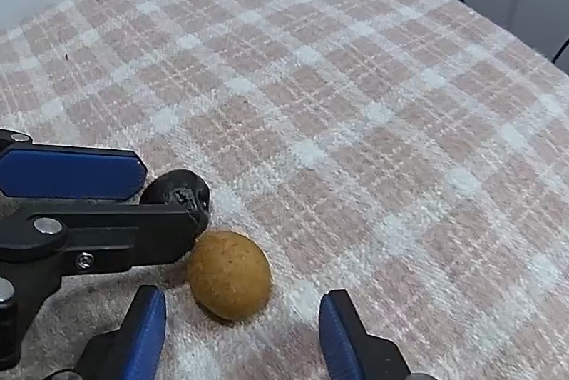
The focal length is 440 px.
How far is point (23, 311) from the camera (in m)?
0.081
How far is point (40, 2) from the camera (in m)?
0.272
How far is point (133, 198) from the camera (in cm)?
16.3
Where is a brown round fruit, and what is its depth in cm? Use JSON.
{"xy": [228, 271], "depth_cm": 12.7}
